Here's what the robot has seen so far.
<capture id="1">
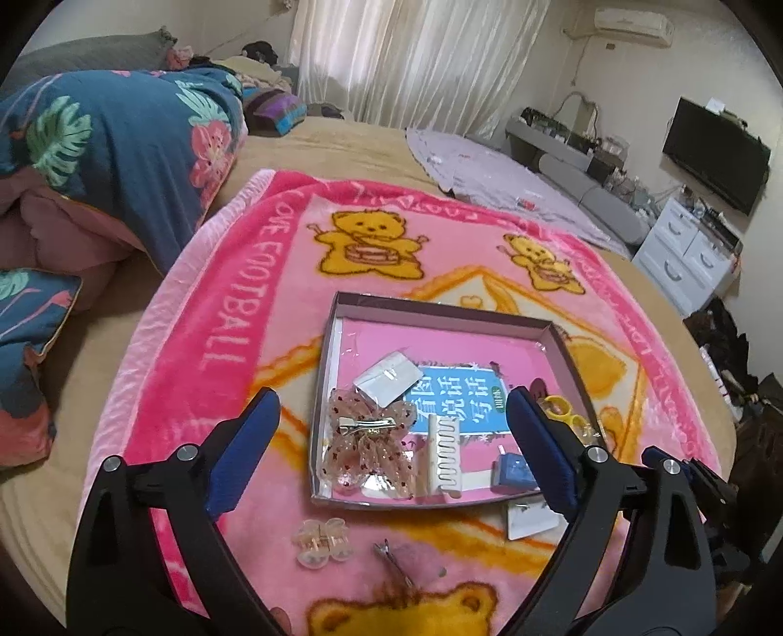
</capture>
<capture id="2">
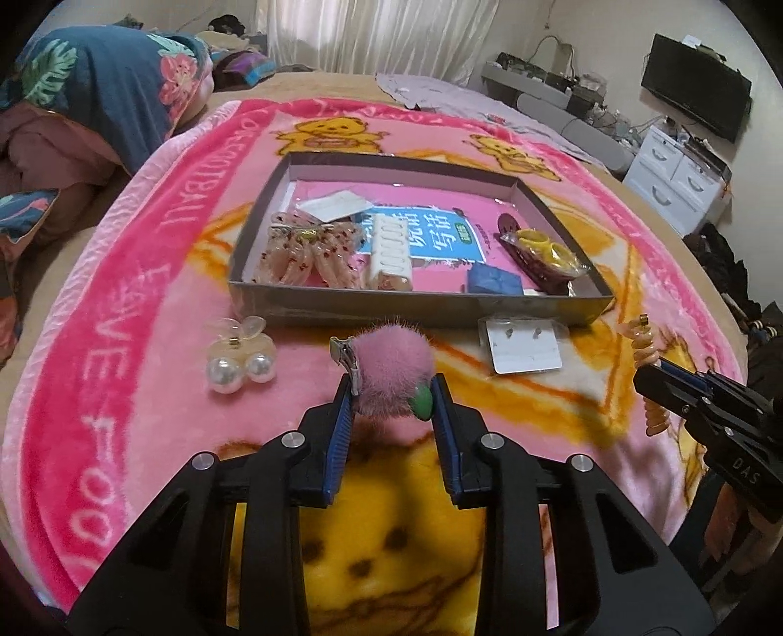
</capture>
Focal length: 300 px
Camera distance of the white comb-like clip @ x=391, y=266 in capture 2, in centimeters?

Depth: 18.5 centimeters.

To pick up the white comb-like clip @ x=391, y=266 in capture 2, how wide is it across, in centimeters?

Maybe 2.6 centimeters.

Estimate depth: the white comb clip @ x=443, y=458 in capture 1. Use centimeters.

It's 21.8 centimeters away.

